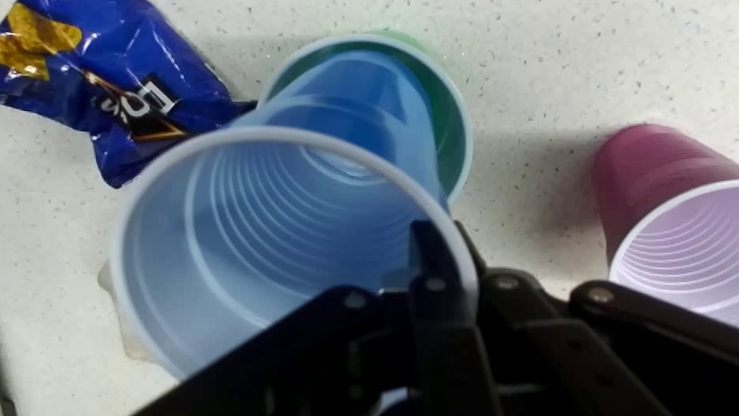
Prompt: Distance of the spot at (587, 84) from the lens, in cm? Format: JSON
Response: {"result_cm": 33.2}

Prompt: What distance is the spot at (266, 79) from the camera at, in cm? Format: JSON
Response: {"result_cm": 34.8}

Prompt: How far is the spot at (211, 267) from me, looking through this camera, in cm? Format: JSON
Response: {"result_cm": 18.7}

